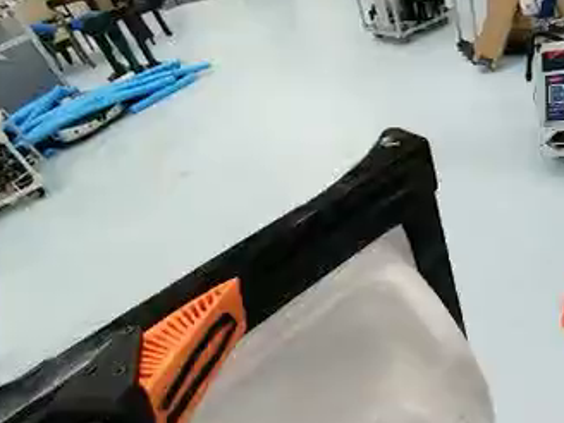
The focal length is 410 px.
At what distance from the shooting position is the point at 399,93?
2.189m

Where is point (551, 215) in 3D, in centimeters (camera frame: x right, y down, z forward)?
(81.6, 1.8, 110.5)

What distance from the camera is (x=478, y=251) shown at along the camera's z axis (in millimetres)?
1125

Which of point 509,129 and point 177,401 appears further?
point 509,129

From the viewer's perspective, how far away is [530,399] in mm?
769

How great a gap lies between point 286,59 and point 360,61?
0.799 m

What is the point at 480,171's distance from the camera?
1412 mm

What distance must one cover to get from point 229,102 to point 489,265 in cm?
232.3

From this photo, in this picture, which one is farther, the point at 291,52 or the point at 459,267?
the point at 291,52

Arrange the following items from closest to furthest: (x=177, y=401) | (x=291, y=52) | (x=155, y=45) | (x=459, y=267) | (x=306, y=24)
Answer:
(x=177, y=401) < (x=459, y=267) < (x=291, y=52) < (x=306, y=24) < (x=155, y=45)

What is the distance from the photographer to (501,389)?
81.6 cm

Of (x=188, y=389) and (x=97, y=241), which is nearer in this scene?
(x=188, y=389)

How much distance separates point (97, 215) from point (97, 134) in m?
1.321

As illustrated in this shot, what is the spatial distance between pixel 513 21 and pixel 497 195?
1.137 meters

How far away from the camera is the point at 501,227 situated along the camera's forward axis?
3.798 feet

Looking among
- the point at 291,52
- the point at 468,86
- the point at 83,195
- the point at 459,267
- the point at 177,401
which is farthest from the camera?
the point at 291,52

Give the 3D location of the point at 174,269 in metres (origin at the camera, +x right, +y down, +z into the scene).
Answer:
(-0.370, 0.210, 1.686)

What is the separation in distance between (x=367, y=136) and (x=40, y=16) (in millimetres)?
5109

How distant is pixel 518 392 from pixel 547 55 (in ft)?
3.143

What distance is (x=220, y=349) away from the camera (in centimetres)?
17.9

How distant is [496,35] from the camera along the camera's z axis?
6.233 feet

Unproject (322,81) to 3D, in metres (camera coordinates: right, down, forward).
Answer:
(0.265, -0.858, 2.742)

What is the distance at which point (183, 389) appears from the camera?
151 millimetres
